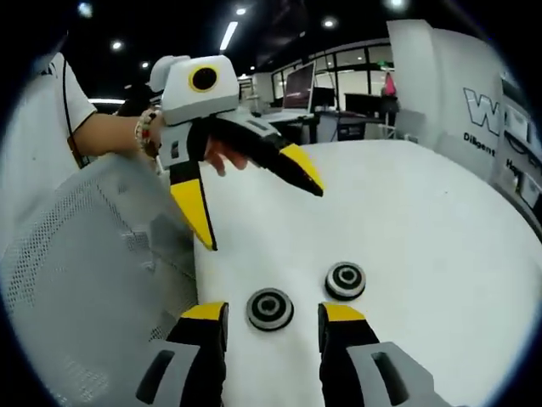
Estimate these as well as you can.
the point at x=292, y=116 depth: 64.4 cm
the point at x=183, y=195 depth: 11.7 cm
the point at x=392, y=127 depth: 184.3 cm
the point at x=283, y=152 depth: 14.3 cm
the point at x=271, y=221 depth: 28.0 cm
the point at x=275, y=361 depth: 11.0 cm
